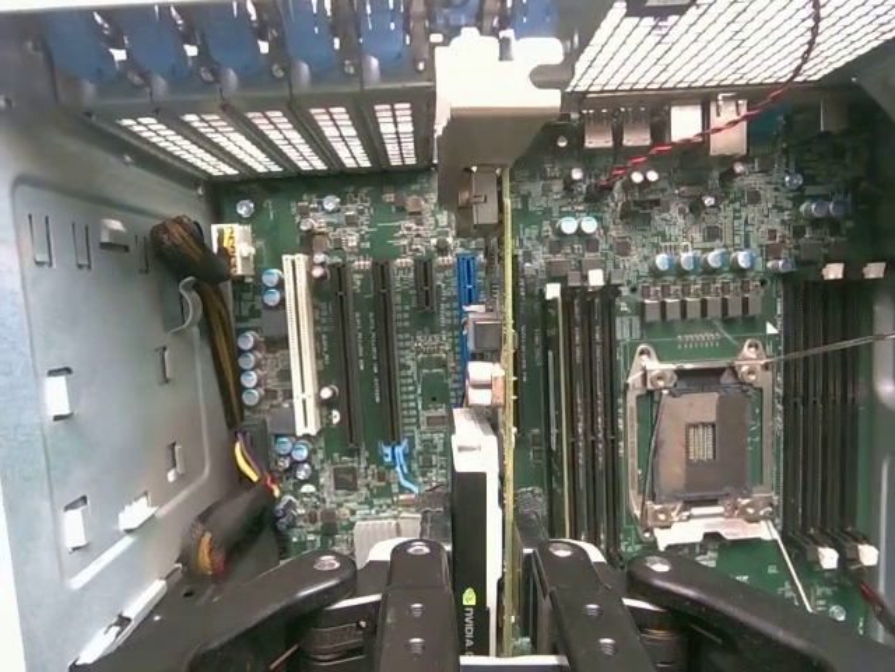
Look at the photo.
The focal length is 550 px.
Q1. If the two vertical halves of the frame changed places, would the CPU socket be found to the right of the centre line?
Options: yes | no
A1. no

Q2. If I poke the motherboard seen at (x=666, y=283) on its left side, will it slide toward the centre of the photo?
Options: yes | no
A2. no

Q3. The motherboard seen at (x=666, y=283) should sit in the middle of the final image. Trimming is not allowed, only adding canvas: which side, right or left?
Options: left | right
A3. right

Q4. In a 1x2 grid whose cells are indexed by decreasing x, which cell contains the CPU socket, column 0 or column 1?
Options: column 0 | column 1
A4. column 0

